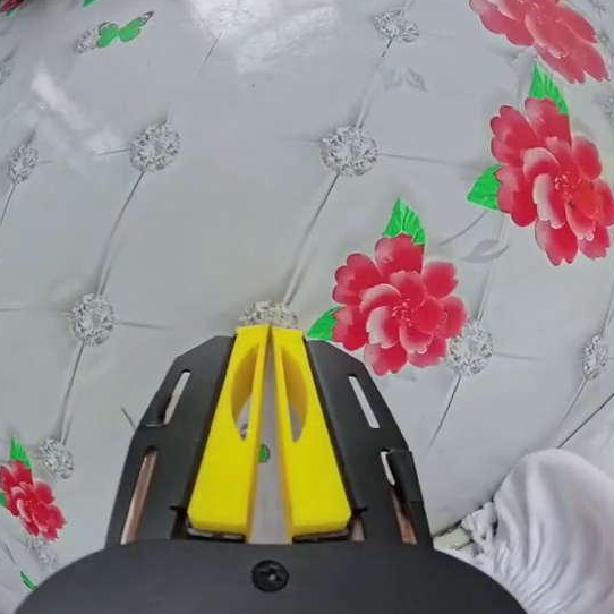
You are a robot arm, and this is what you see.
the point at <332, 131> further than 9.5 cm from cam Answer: Yes.
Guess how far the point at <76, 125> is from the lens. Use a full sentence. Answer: In camera coordinates, the point at <76, 125> has a depth of 17.9 cm.
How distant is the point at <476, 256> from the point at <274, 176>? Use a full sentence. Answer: The distance of the point at <274, 176> from the point at <476, 256> is about 13.6 cm.
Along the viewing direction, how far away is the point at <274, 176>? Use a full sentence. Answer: The range from the camera to the point at <274, 176> is 18.6 cm.
